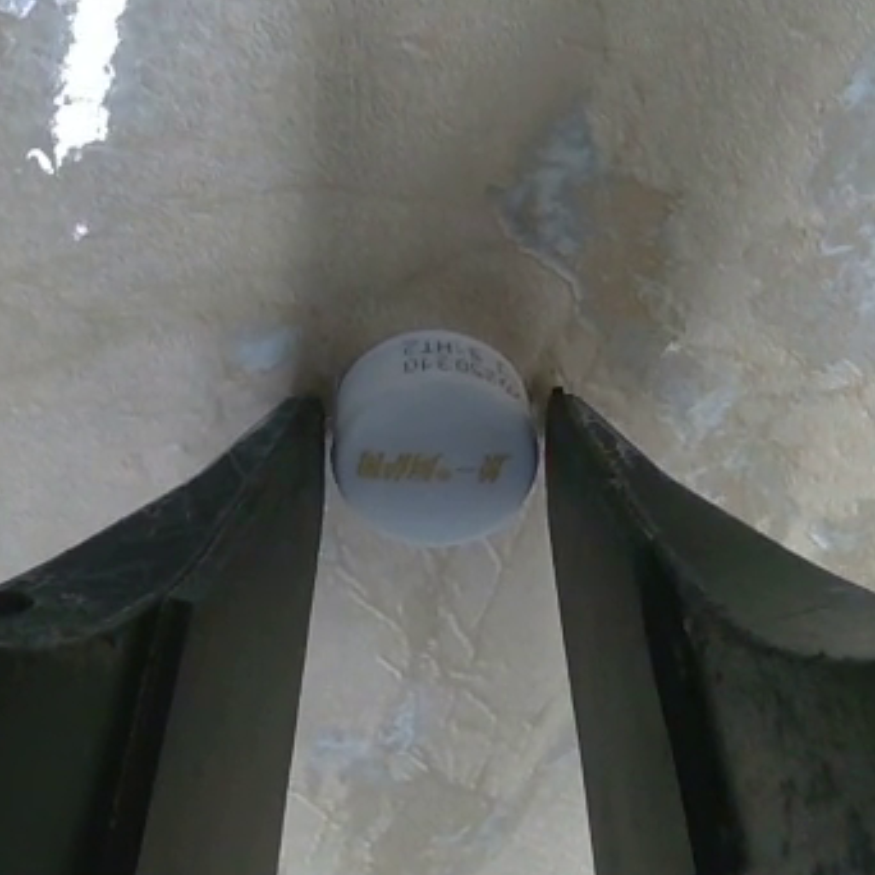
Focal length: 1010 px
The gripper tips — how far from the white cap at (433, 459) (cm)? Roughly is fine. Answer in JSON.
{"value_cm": 1}
